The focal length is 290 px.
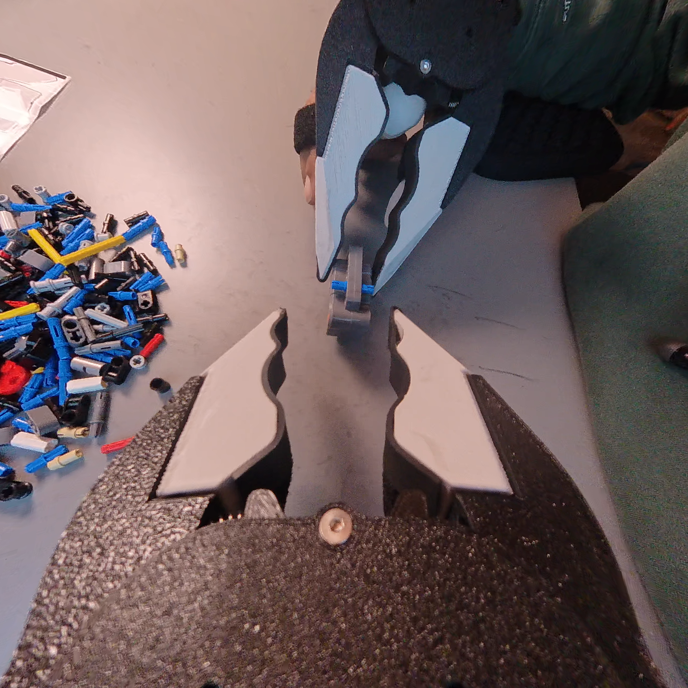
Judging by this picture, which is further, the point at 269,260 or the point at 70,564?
the point at 269,260

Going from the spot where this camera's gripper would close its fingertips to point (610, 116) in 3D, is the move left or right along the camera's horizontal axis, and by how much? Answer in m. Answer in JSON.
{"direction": "right", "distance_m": 0.280}

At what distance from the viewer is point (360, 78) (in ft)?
0.451

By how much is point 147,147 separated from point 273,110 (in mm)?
111

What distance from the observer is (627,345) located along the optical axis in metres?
0.183

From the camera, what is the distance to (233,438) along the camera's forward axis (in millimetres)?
73

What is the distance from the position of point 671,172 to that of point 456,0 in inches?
6.61

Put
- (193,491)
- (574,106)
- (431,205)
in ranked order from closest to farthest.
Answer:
1. (193,491)
2. (431,205)
3. (574,106)

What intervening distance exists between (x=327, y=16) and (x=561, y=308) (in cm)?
40.1

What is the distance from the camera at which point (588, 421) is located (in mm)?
189

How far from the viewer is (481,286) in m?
0.219

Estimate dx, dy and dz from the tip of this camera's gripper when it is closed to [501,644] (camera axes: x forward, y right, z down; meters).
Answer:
(-0.113, 0.022, 0.056)

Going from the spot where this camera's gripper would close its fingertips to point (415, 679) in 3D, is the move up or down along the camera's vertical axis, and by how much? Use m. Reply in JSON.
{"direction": "down", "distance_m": 0.057}

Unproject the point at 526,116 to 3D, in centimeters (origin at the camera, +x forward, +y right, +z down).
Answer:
(26.5, 16.8, -20.9)

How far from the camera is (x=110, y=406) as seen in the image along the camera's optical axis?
159 millimetres

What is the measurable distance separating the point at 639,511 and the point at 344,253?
0.786 ft

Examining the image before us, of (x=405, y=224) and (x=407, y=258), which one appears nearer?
(x=405, y=224)

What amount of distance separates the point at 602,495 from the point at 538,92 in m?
0.332

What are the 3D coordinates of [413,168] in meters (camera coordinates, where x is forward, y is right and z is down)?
(0.159, 0.038, -0.096)

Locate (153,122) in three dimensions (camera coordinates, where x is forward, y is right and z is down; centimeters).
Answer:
(23.6, -15.6, -18.2)

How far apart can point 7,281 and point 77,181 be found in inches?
3.57

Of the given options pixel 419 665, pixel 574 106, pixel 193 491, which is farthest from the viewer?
pixel 574 106

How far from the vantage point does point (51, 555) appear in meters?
0.133

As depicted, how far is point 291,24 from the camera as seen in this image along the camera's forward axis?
310 mm

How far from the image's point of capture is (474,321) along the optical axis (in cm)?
20.6

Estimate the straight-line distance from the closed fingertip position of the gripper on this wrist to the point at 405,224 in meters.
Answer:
0.065

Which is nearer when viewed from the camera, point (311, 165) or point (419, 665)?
point (419, 665)
